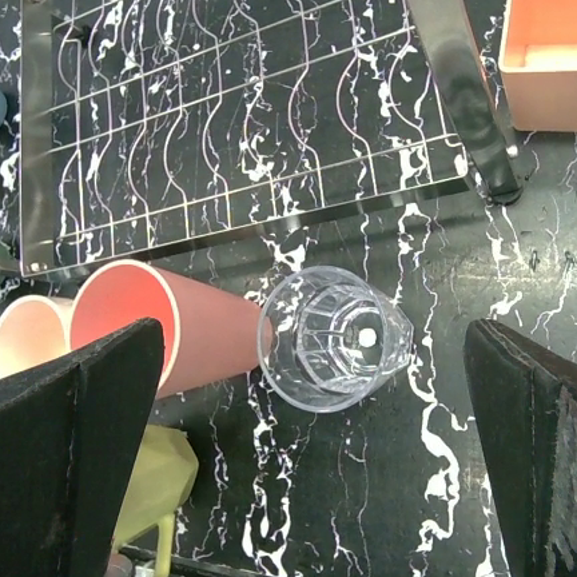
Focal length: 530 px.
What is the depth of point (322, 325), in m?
0.396
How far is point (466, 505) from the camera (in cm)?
34.4
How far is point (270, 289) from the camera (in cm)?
42.1
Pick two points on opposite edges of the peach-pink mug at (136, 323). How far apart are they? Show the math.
Real size ~ 13.3 cm
Edge pixels: (74, 301), (252, 366)
Apparent size = sqrt((252 - 74)**2 + (366 - 301)**2) = 189 px
